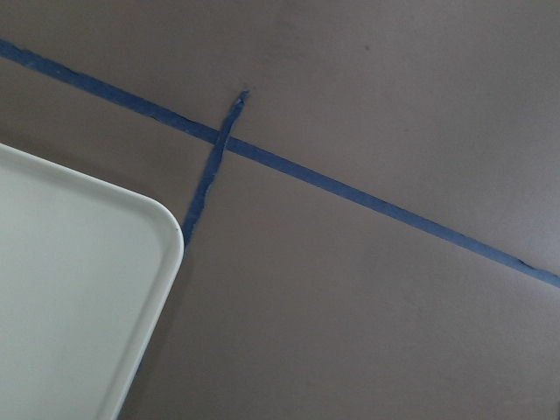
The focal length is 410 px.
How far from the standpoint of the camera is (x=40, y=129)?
24.8 cm

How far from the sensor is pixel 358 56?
31.0 centimetres

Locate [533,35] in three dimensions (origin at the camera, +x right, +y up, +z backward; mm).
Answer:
(226, 158, -361)

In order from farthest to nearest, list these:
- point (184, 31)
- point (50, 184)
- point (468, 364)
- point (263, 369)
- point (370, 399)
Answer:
point (468, 364), point (370, 399), point (263, 369), point (184, 31), point (50, 184)

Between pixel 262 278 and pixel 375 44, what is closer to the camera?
pixel 262 278

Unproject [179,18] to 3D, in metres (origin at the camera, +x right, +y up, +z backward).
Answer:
(-0.067, 0.129, -0.270)

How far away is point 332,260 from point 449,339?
131mm

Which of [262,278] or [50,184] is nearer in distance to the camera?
[50,184]

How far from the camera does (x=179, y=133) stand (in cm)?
27.3

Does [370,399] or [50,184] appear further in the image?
[370,399]

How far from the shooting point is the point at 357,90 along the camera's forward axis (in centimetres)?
31.1

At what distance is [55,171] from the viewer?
24.5cm

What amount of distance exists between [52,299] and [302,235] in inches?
6.67

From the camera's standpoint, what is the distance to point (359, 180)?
12.37 inches

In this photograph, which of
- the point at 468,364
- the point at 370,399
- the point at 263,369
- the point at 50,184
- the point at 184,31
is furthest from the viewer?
the point at 468,364

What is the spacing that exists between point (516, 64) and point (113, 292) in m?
0.376

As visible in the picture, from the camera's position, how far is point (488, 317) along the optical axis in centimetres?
35.8

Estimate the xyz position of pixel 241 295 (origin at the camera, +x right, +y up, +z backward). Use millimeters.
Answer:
(-28, -59, -290)

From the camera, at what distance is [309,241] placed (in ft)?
0.997

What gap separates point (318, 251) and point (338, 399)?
0.386ft

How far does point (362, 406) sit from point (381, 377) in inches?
1.07

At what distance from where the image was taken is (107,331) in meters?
0.261

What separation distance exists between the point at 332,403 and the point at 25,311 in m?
0.224
